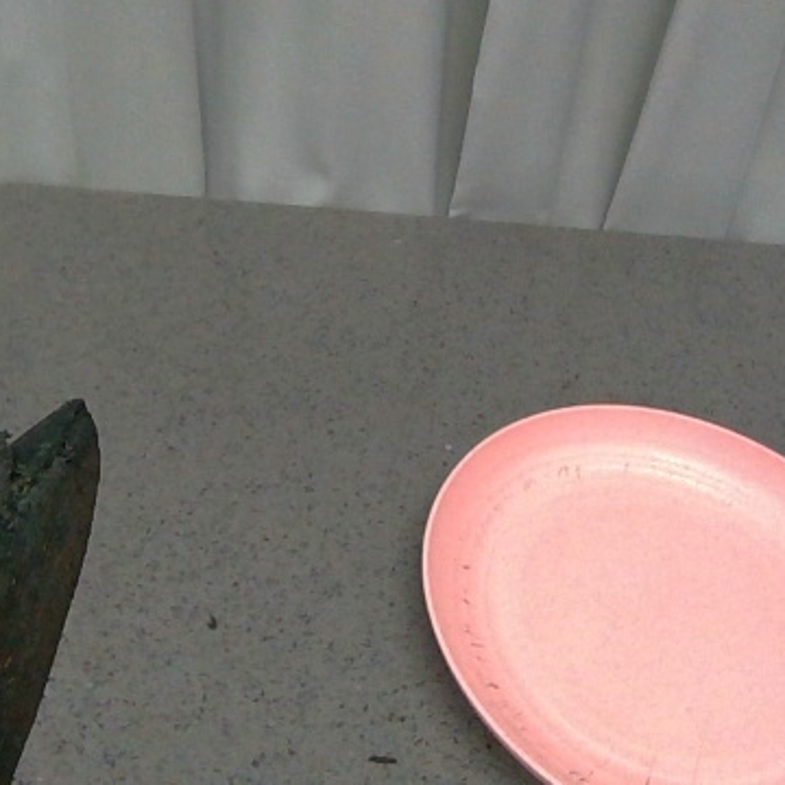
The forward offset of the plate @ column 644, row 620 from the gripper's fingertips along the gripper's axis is 19 centimetres.
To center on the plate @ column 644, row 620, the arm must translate right.
